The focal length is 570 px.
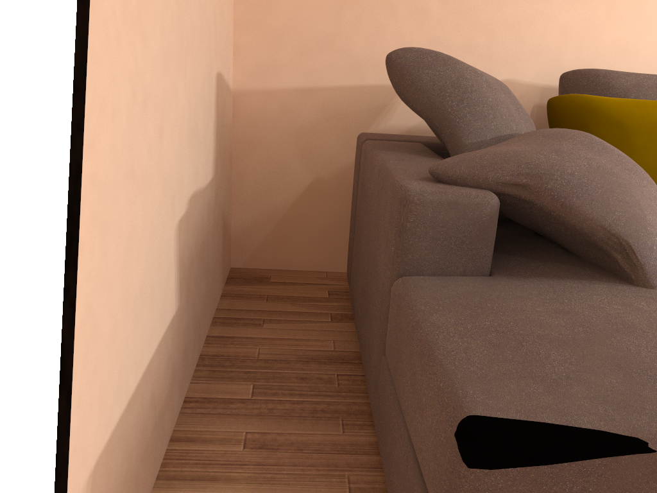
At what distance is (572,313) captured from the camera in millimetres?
1188

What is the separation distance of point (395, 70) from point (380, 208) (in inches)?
21.0

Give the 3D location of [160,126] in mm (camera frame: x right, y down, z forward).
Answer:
(-395, -282, 1334)

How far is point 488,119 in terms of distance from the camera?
1.88 metres

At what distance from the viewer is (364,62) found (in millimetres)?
2677

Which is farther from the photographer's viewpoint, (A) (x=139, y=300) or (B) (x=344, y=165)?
(B) (x=344, y=165)

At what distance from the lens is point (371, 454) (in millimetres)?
1605

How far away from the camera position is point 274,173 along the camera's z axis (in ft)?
9.26

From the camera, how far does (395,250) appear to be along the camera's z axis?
4.77 feet

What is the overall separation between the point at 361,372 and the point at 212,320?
0.69 m

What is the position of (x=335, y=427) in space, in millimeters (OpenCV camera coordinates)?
(20, 545, 1712)

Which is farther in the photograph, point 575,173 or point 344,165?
point 344,165

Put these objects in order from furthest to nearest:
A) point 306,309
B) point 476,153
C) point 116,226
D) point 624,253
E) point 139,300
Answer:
point 306,309 > point 476,153 > point 624,253 > point 139,300 > point 116,226

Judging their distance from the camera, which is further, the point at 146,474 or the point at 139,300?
the point at 146,474

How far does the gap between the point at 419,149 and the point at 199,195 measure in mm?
813

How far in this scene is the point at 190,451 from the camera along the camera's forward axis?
1.57m

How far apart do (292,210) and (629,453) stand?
197 cm

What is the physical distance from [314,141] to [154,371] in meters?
1.65

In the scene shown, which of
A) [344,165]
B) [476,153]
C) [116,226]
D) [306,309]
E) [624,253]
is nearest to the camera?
[116,226]

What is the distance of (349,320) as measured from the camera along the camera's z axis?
2.44 m

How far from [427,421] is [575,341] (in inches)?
12.7

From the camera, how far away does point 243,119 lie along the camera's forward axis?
2.74 metres

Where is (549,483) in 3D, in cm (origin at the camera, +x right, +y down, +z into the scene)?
(34, 37, 88)
